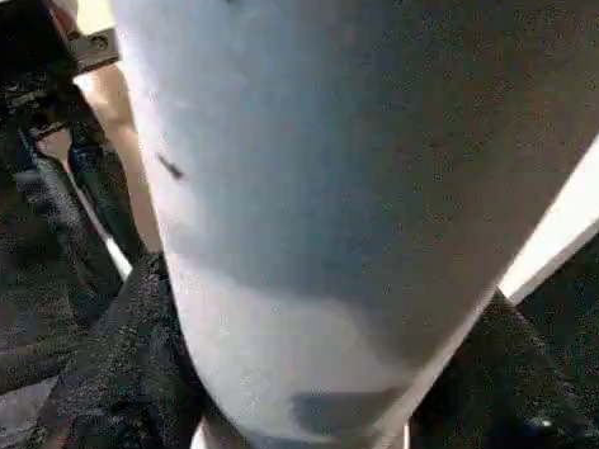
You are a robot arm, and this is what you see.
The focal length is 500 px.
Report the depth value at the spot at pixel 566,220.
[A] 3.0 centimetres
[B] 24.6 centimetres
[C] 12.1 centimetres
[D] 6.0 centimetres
[B]
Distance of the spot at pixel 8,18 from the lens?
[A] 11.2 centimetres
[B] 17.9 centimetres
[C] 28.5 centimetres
[B]
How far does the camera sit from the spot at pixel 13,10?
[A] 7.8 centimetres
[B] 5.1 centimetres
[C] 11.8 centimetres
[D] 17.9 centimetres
[D]
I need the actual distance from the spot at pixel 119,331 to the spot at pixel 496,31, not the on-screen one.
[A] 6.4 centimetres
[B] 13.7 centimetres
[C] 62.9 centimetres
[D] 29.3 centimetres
[A]
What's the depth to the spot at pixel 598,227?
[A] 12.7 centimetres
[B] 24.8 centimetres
[B]
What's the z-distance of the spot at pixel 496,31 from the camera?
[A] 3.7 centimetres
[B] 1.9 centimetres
[A]
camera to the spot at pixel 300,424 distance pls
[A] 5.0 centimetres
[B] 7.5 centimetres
[B]
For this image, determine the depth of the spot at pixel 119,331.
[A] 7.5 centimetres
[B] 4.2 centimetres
[A]
